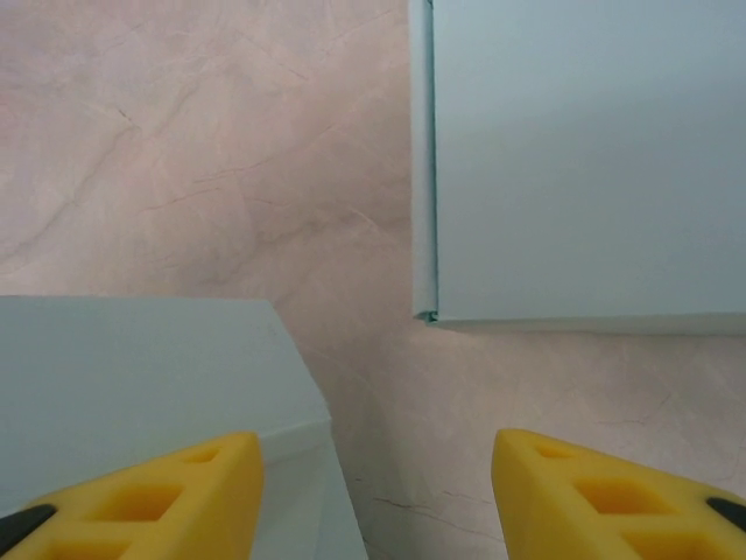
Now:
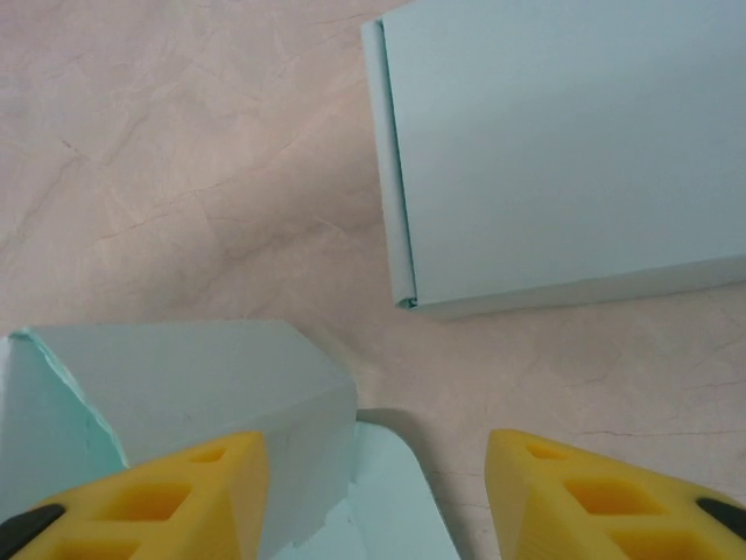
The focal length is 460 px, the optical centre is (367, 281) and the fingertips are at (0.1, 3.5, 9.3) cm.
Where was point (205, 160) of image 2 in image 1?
[247, 138]
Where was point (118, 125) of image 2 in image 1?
[169, 96]
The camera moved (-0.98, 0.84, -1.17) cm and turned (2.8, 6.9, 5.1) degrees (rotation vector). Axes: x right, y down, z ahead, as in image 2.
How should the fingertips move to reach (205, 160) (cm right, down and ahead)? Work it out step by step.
Same point in image 1: (247, 138)
Lens distortion: small
Corrected for the turn = (247, 138) rotated by (-2.8, -6.9, -5.1) degrees = (176, 171)
Disparity in x = 176 - 205 = -29 px
Pixels from centre = 176 - 367 = -191 px
Depth = (focal length * move right - pixels from centre * move ahead) / disparity = (460 * (-0.98) - (-191) * (-1.17)) / (-29) = (-450.8 - 223.47) / (-29) = -674.27 / (-29) = 23.3 cm
Right of the camera = (x - centre x) * depth / focal length = (205 - 367) * 23.3 / 460 = -8.2 cm
Down from the camera = (y - centre y) * depth / focal length = (160 - 281) * 23.3 / 460 = -6.1 cm
From the fingertips = (right, down, depth) - fingertips = (-8.2, -6.1, 23.3) - (0.1, 3.5, 9.3) = (-8.3, -9.6, 14.0) cm
Would closing now pinch that exact spot? no
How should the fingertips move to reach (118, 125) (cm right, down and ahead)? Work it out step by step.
Same point in image 1: (169, 96)
Lens distortion: small
Corrected for the turn = (169, 96) rotated by (-2.8, -6.9, -5.1) degrees = (88, 132)
Disparity in x = 88 - 118 = -30 px
Pixels from centre = 88 - 367 = -279 px
Depth = (focal length * move right - pixels from centre * move ahead) / disparity = (460 * (-0.98) - (-279) * (-1.17)) / (-30) = (-450.8 - 326.43) / (-30) = -777.23 / (-30) = 25.9 cm
Right of the camera: about -14.2 cm
Down from the camera: about -8.9 cm
From the fingertips = (right, down, depth) - fingertips = (-14.2, -8.9, 25.9) - (0.1, 3.5, 9.3) = (-14.3, -12.4, 16.6) cm
Would closing now pinch that exact spot? no
